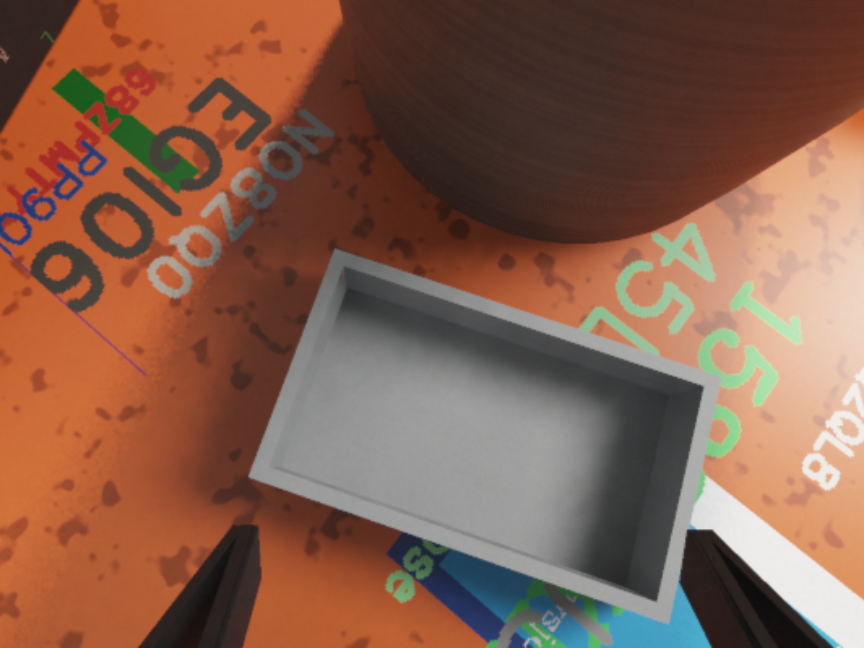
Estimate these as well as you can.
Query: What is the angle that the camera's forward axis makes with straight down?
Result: 12°
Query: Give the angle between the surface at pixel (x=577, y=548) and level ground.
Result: 0°
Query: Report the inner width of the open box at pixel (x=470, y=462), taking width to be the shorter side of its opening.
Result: 47 mm
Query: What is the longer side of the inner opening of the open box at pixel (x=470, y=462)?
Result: 86 mm
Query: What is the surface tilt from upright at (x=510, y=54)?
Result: 2°
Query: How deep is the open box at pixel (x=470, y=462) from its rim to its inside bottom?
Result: 20 mm
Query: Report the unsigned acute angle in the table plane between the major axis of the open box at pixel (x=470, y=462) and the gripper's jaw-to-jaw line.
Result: 18°
